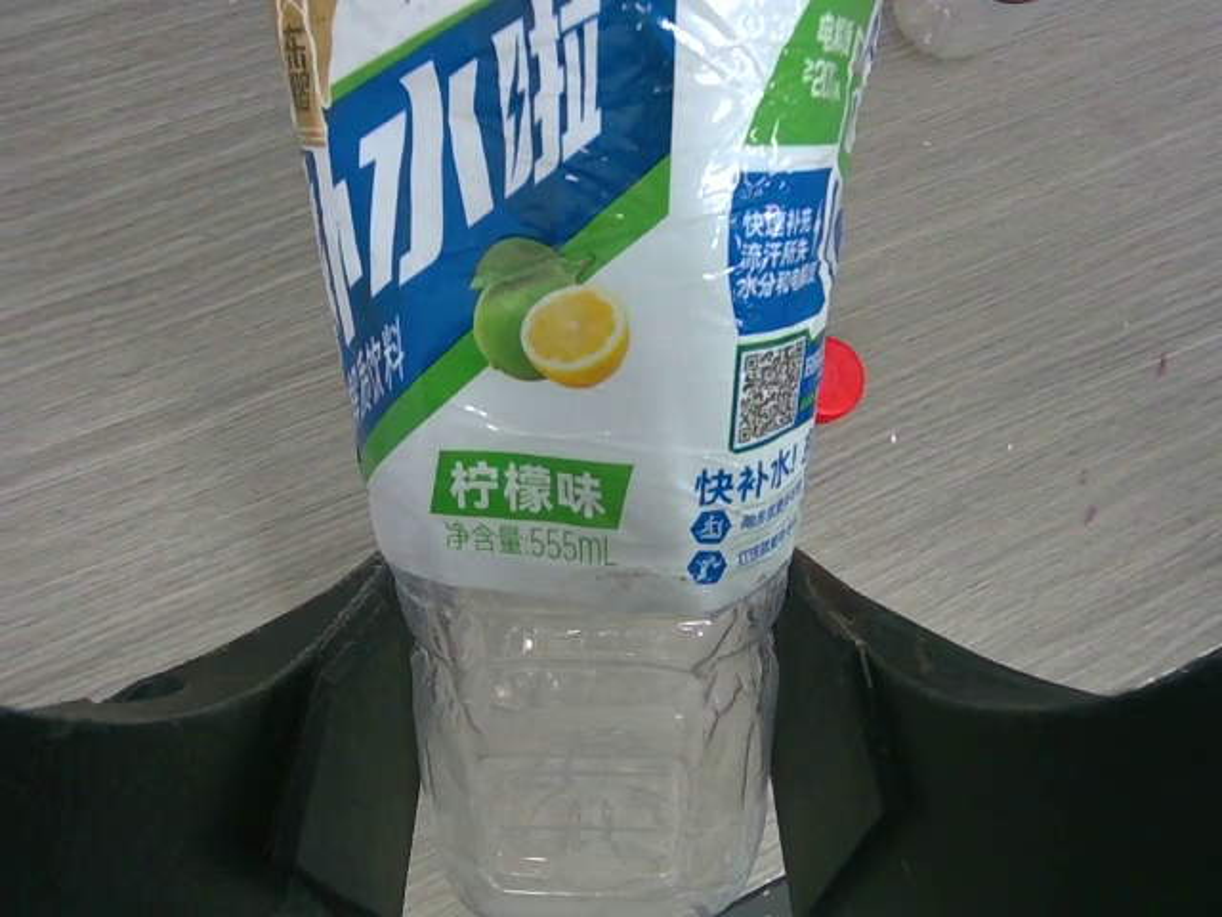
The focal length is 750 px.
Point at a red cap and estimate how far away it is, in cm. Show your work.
Position in the image: (842, 386)
Endpoints: (837, 418), (847, 346)
Size in pixels = sqrt((847 - 837)^2 + (418 - 346)^2) = 73 px
True size ≈ 2.7 cm
Distance from the camera = focal length * true size / size in pixels = 750 * 2.7 / 73 = 27.7 cm
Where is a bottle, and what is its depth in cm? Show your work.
Position in the image: (944, 27)
Endpoints: (900, 29), (1022, 29)
Size in pixels = 1022 - 900 = 122 px
True size ≈ 5.1 cm
Distance from the camera = focal length * true size / size in pixels = 750 * 5.1 / 122 = 31.4 cm
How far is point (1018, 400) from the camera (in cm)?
29.4
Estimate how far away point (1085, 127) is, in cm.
31.2
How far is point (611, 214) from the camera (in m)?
0.078
